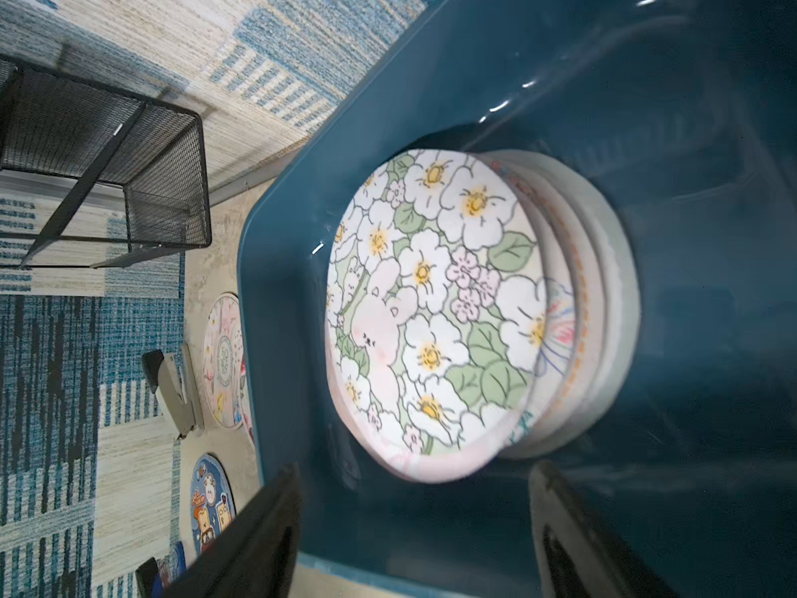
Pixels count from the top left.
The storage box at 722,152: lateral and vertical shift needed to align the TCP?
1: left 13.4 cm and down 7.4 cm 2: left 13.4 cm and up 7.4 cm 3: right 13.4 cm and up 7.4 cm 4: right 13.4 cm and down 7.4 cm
3

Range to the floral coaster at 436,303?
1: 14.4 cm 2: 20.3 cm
2

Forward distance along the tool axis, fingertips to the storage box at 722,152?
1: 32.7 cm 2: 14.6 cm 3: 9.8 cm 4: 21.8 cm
3

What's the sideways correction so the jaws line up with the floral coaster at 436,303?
Right 1.0 cm.

